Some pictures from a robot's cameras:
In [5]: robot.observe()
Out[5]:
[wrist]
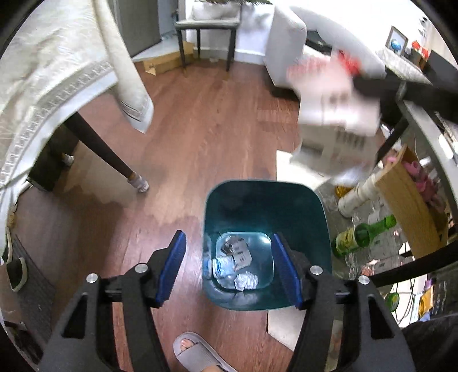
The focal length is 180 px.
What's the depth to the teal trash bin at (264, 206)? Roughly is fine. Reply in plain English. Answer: 41 cm or so.
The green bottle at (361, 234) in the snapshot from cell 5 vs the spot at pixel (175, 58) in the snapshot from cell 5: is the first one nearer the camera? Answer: yes
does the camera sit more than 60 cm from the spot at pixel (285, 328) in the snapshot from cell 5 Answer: no
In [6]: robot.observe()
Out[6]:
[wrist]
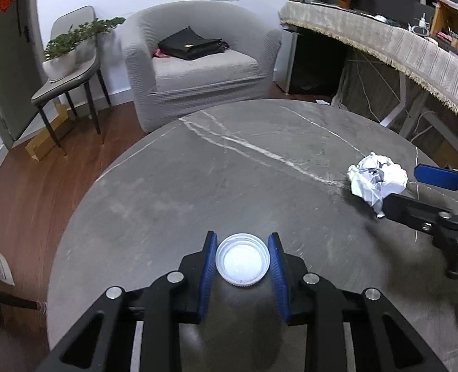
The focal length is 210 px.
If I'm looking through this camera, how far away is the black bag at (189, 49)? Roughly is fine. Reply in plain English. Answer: That's 84 cm.
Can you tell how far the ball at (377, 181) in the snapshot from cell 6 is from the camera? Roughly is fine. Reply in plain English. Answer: Looks like 14 cm.
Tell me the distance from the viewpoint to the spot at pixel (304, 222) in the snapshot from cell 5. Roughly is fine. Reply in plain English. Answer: About 37 cm from the camera.
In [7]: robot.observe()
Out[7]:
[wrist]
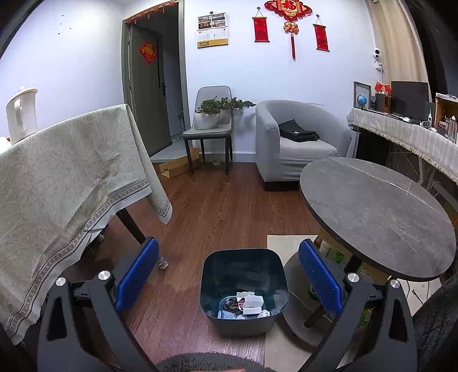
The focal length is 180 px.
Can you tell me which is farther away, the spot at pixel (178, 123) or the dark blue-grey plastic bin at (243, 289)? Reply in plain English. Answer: The spot at pixel (178, 123) is further.
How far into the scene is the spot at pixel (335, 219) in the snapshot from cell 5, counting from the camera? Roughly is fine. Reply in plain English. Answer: About 45 cm.
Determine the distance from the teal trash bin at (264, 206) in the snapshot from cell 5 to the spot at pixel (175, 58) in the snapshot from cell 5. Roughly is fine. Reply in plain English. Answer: I get 136 cm.
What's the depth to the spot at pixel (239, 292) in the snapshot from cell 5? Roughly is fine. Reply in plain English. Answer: That's 45 cm.
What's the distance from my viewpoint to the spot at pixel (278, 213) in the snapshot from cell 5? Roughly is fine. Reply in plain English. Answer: Roughly 44 cm.
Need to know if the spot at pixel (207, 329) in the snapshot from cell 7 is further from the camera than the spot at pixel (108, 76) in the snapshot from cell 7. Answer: no
